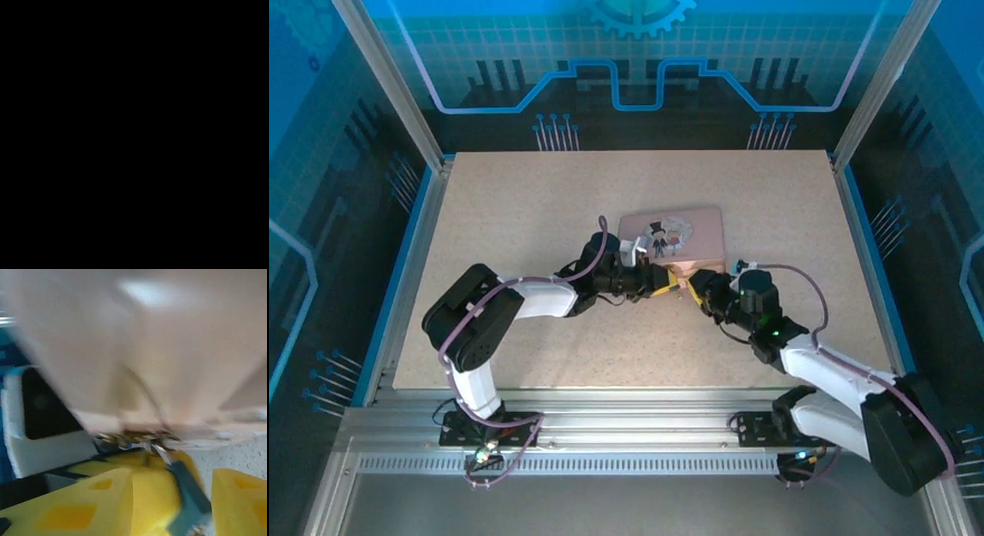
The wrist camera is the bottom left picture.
What horizontal-and-vertical displacement aligns the gripper with the key at pixel x=186, y=489? Roughly is fine. 1 cm right, 2 cm down
Advance the TCP 4.2 cm along its approach direction: would it remain short of the key at pixel x=186, y=489? no
